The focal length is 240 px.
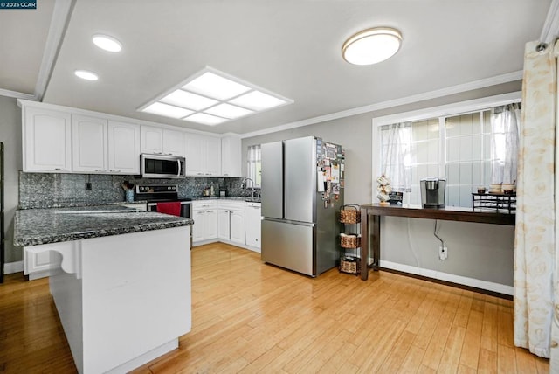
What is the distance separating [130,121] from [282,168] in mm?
2743

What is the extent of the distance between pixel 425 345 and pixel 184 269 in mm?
1859

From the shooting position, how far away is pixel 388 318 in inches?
84.0

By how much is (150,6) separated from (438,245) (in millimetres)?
3581

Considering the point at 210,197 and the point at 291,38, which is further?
the point at 210,197

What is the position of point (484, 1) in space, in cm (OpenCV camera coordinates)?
(125, -114, 148)

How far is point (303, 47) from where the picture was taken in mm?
1955

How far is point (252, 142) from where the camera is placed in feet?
17.3

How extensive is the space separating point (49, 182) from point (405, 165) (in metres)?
5.04

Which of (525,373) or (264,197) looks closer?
(525,373)

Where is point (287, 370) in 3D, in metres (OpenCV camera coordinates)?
(0.05, 1.17, 1.55)

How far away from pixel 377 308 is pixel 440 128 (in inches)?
89.0

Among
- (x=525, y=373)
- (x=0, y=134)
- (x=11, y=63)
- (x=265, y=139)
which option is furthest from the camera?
(x=265, y=139)

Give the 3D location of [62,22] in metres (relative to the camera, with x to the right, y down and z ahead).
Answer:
(-1.55, -1.18, 1.73)

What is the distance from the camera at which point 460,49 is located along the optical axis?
201 centimetres

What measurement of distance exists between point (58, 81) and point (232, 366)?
3.22 m

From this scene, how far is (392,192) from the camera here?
309cm

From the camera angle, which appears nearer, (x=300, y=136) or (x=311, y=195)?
(x=311, y=195)

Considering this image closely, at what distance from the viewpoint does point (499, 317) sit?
7.00 feet

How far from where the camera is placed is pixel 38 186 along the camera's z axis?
342cm

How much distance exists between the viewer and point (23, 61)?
2.35 metres

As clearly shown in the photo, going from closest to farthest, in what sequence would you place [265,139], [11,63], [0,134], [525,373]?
1. [525,373]
2. [11,63]
3. [0,134]
4. [265,139]

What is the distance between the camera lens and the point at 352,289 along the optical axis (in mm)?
2727
